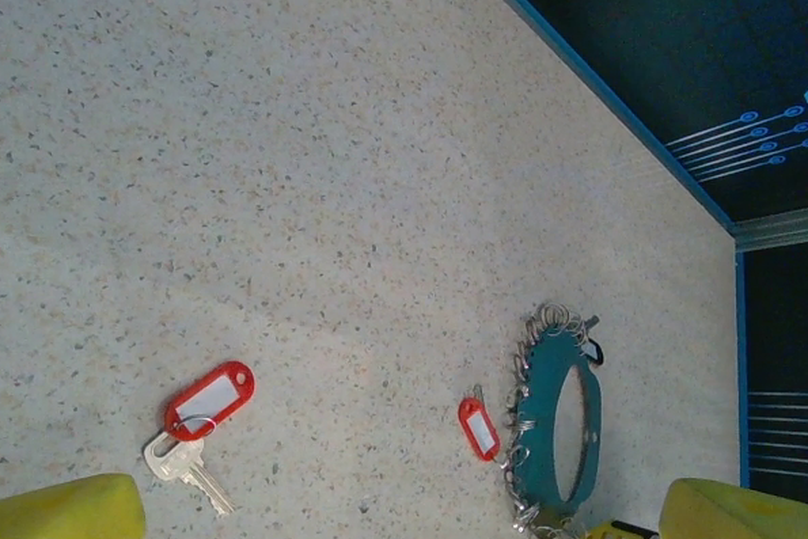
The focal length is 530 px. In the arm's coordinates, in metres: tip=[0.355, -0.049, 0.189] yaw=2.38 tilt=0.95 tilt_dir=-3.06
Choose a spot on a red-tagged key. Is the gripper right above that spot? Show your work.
Red-tagged key: pixel (209, 401)
Going straight down, the gripper lands at: (118, 442)
Gap right in the image ≈ 0.037 m
Gap up in the image ≈ 0.018 m
Image right, in the arm's axes = (cos(yaw), sin(yaw)) = (cos(2.38), sin(2.38)) = (-0.724, 0.690)
Image up, in the arm's axes = (-sin(yaw), cos(yaw)) = (-0.690, -0.724)
Move = gap right · image right + gap up · image up = 0.037 · (-0.724, 0.690) + 0.018 · (-0.690, -0.724) = (-0.039, 0.012) m
Target = tip + move = (0.355, -0.049) + (-0.039, 0.012) = (0.316, -0.037) m
Distance to move = √((-0.039)² + 0.012²) = 0.041 m
Lined up (within 0.02 m)? 0.041 ≥ 0.02, so no
